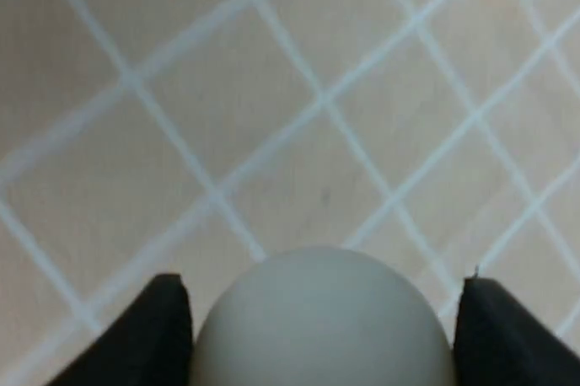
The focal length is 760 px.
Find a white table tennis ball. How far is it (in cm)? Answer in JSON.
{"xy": [324, 359], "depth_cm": 9.9}
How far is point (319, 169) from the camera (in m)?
0.252
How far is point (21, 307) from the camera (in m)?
0.204
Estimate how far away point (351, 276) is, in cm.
10.9
